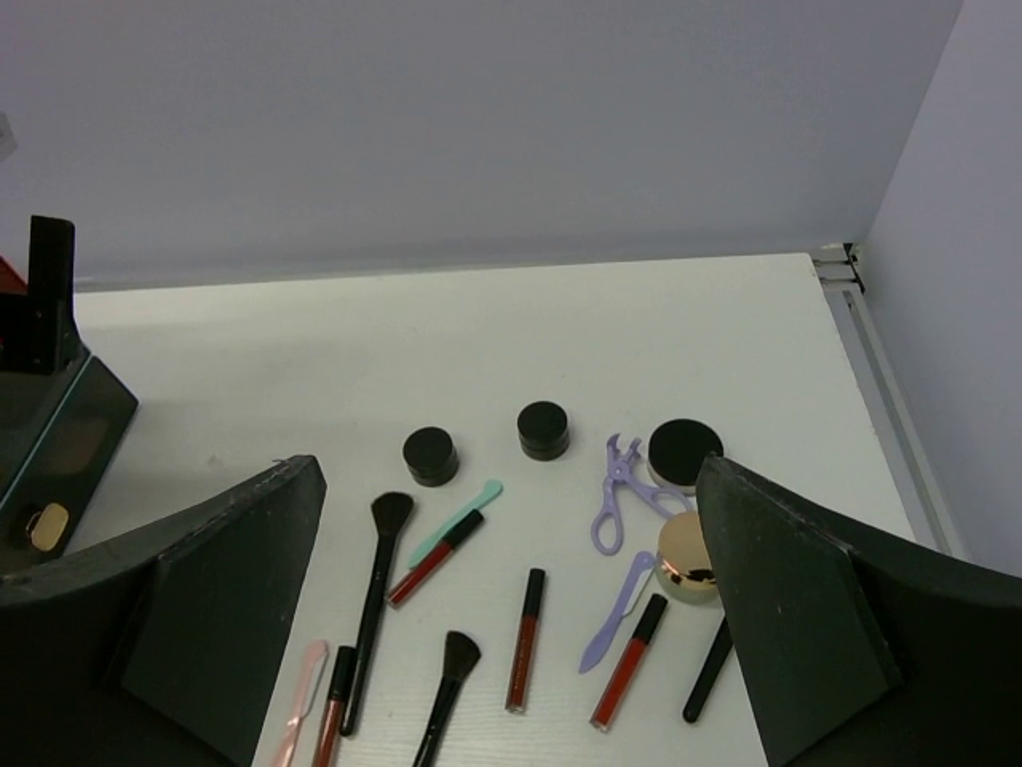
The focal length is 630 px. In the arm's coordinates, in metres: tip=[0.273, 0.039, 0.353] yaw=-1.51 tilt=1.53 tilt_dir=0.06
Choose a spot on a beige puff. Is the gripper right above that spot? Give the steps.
Beige puff: pixel (690, 552)
Where the gripper would land: (571, 736)
Error right in the picture ≈ 0.095 m
Error up in the picture ≈ 0.110 m
Picture right, in the arm's axes = (cos(yaw), sin(yaw)) = (cos(-1.51), sin(-1.51)) = (0.061, -0.998)
Picture up, in the arm's axes = (-sin(yaw), cos(yaw)) = (0.998, 0.061)
Move = error right * picture right + error up * picture up = 0.095 * (0.061, -0.998) + 0.110 * (0.998, 0.061) = (0.116, -0.088) m
Goal = tip + move = (0.273, 0.039) + (0.116, -0.088) = (0.389, -0.049) m
Distance to move = sqrt(0.116^2 + (-0.088)^2) = 0.146 m
Lined up (within 0.02 m)? 0.146 >= 0.02, so no
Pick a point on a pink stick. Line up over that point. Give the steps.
Pink stick: pixel (299, 703)
Where the gripper would land: (571, 736)
Error right in the picture ≈ -0.200 m
Error up in the picture ≈ 0.024 m
Picture right, in the arm's axes = (cos(yaw), sin(yaw)) = (cos(-1.51), sin(-1.51)) = (0.061, -0.998)
Picture up, in the arm's axes = (-sin(yaw), cos(yaw)) = (0.998, 0.061)
Move = error right * picture right + error up * picture up = -0.200 * (0.061, -0.998) + 0.024 * (0.998, 0.061) = (0.012, 0.201) m
Goal = tip + move = (0.273, 0.039) + (0.012, 0.201) = (0.285, 0.240) m
Distance to move = sqrt(0.012^2 + 0.201^2) = 0.201 m
Lined up before moving (within 0.02 m)? 0.201 >= 0.02, so no
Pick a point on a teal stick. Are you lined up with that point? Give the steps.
Teal stick: pixel (483, 496)
Where the gripper would land: (571, 736)
Error right in the picture ≈ -0.066 m
Error up in the picture ≈ 0.187 m
Picture right, in the arm's axes = (cos(yaw), sin(yaw)) = (cos(-1.51), sin(-1.51)) = (0.061, -0.998)
Picture up, in the arm's axes = (-sin(yaw), cos(yaw)) = (0.998, 0.061)
Move = error right * picture right + error up * picture up = -0.066 * (0.061, -0.998) + 0.187 * (0.998, 0.061) = (0.183, 0.077) m
Goal = tip + move = (0.273, 0.039) + (0.183, 0.077) = (0.456, 0.116) m
Distance to move = sqrt(0.183^2 + 0.077^2) = 0.199 m
Lined up (within 0.02 m)? 0.199 >= 0.02, so no
